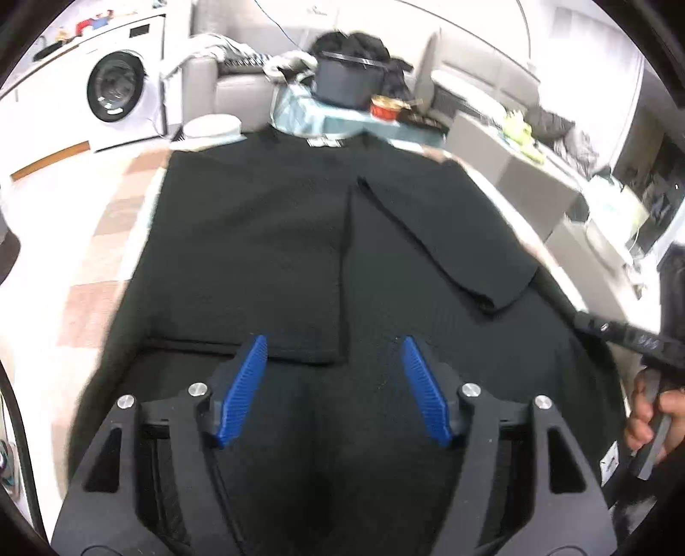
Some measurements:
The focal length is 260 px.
Query: Find a sleeve and give the pixel. Write "not visible" for anything that's not in the picture.
Result: 445,243
Query: What's the distance from my viewpoint to the red bowl? Write "not visible" for anything that's not in the picture.
Result: Approximately 97.7 cm.
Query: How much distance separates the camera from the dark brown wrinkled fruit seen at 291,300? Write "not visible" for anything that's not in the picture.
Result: not visible
